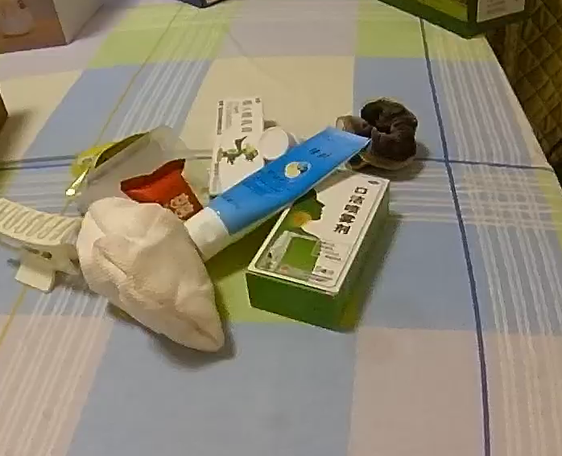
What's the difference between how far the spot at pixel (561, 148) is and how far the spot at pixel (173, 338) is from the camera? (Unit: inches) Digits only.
20.8

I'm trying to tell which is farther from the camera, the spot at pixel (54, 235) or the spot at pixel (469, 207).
spot at pixel (469, 207)

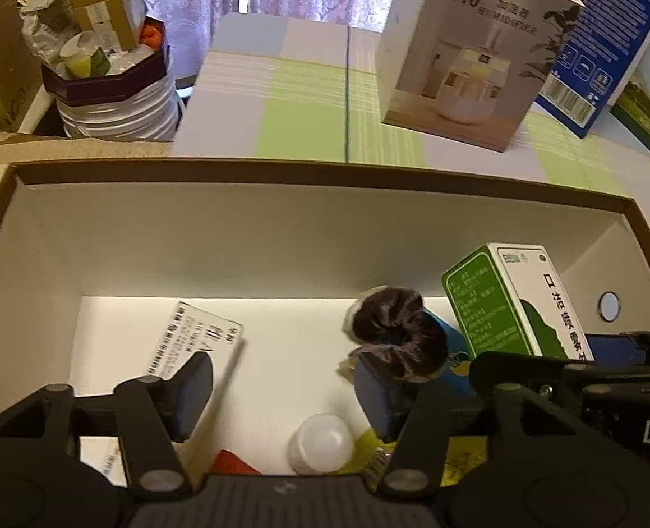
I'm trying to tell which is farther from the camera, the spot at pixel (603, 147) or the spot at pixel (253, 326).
spot at pixel (603, 147)

